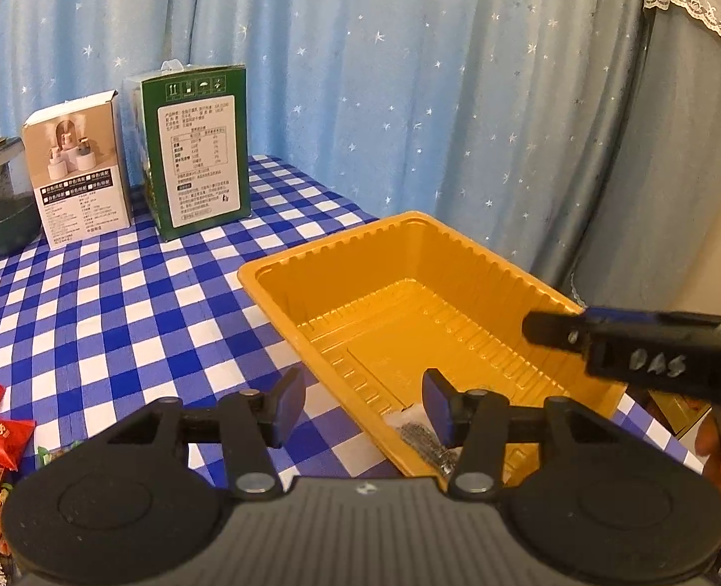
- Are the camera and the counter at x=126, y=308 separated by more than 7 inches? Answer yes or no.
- yes
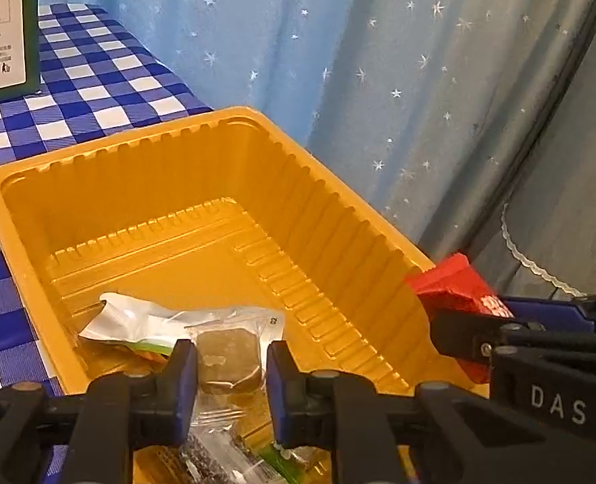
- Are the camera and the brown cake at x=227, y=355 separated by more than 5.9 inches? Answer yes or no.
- yes
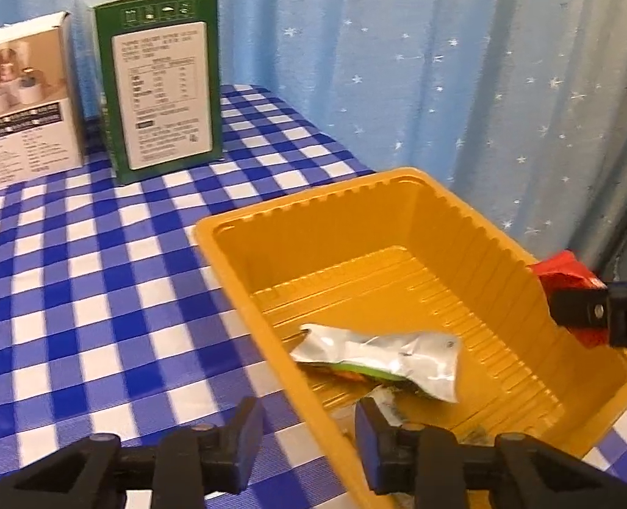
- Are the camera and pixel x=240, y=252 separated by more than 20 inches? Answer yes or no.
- no
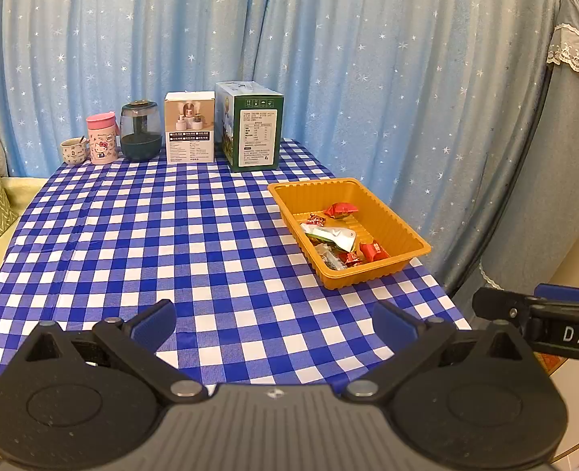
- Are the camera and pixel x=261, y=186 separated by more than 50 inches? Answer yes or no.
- no
